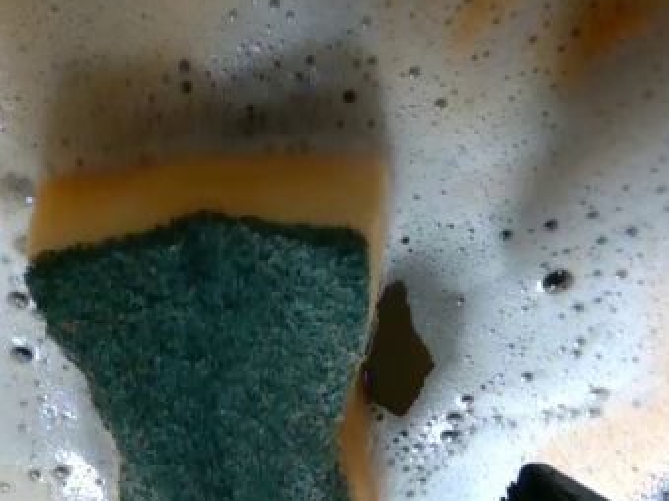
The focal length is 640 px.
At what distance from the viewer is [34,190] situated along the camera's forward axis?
10.2cm

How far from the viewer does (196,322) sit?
0.09 metres

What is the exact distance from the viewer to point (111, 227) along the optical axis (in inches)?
3.54

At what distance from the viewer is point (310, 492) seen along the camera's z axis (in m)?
0.11

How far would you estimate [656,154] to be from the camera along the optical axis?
4.40 inches

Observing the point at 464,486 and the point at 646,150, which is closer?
the point at 646,150

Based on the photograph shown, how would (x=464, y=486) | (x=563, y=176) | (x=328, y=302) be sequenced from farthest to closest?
(x=464, y=486), (x=563, y=176), (x=328, y=302)

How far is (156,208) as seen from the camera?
3.64 inches

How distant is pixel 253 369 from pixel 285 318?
1.0cm

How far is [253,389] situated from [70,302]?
31mm

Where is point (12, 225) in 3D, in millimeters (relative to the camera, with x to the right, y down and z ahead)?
(-56, -4, 105)

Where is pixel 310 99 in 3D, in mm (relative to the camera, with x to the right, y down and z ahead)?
(-4, -23, 101)

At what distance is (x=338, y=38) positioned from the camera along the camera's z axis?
96 mm

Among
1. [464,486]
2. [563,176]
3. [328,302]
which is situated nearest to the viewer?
[328,302]

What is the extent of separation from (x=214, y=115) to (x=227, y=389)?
43 millimetres

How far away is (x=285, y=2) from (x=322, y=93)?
0.048 ft

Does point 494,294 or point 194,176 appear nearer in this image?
point 194,176

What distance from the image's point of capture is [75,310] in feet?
0.29

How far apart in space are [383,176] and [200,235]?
0.04 meters

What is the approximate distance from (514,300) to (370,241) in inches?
1.70

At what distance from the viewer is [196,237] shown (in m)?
0.09

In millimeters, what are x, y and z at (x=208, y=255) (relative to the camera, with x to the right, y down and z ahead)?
(-17, 1, 87)

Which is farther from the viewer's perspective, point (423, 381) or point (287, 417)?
point (423, 381)
